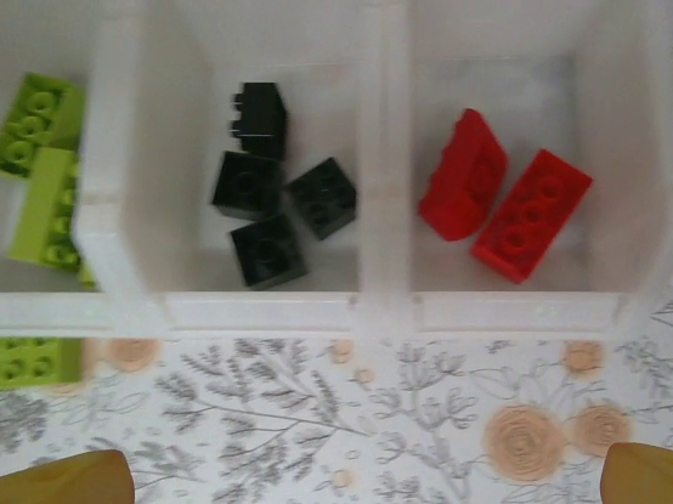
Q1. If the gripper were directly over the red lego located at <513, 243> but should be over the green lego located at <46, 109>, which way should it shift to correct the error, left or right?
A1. Left.

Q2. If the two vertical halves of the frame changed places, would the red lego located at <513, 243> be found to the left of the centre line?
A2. Yes.

